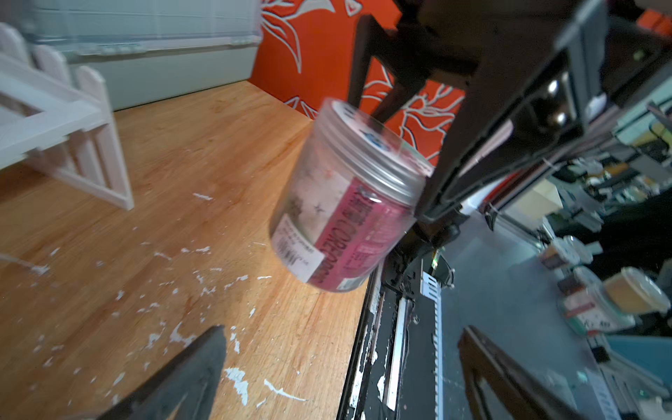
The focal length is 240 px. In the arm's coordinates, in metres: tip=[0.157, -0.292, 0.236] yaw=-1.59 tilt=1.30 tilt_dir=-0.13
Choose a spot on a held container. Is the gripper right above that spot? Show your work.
Held container: pixel (345, 196)
Where the gripper would land: (258, 415)
Offset right in the picture ~ -0.004 m
Offset up in the picture ~ 0.056 m
Picture right, in the arm's axes = (cos(yaw), sin(yaw)) = (cos(-1.59), sin(-1.59)) = (-0.019, -1.000)
Picture up, in the arm's axes = (-sin(yaw), cos(yaw)) = (1.000, -0.019)
Move = offset right * picture right + offset up * picture up = -0.004 * (-0.019, -1.000) + 0.056 * (1.000, -0.019) = (0.056, 0.003) m
New position = tip + move = (0.157, -0.292) + (0.056, 0.003) = (0.213, -0.289) m
Length of the move = sqrt(0.056**2 + 0.003**2) = 0.056 m
Lined up (within 0.02 m)? 0.056 >= 0.02, so no
